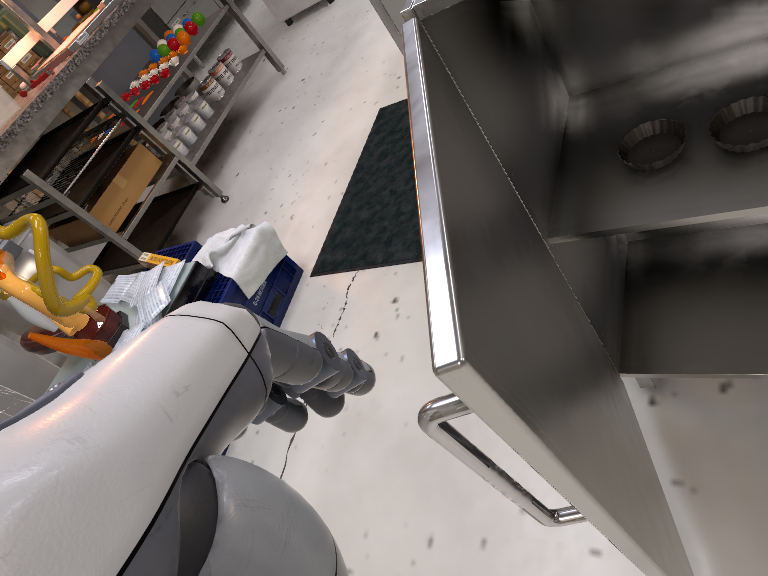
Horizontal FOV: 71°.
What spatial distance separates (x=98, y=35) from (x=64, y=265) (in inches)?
40.38

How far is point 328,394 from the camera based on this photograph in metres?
0.202

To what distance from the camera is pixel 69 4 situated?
2735 millimetres

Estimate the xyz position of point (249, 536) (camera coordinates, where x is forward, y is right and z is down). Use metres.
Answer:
(0.090, -0.023, 0.042)

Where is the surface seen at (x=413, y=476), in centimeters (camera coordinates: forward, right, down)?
(121.0, 6.7, 42.6)

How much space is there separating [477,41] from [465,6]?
38 mm

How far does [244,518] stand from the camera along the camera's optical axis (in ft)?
0.296

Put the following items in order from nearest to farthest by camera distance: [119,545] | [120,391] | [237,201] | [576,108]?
[119,545]
[120,391]
[576,108]
[237,201]

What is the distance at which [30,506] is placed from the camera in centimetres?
6.7

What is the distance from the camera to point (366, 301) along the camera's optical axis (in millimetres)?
1646

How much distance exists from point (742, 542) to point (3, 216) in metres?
4.429

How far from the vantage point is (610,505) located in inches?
15.87

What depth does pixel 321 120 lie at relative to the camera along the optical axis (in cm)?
260.2

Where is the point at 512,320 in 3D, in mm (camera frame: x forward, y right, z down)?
(350, 84, 21)

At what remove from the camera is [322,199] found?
84.89 inches

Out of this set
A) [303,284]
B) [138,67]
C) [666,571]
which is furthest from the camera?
[138,67]

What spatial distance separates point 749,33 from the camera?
71.6 centimetres

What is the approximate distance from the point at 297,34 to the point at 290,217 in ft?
6.608

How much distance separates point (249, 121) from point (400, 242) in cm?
187.8

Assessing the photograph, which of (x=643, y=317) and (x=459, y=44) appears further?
(x=643, y=317)

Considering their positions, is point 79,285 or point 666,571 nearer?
point 666,571

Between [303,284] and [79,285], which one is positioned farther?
[79,285]

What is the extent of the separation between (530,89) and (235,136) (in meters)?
2.720
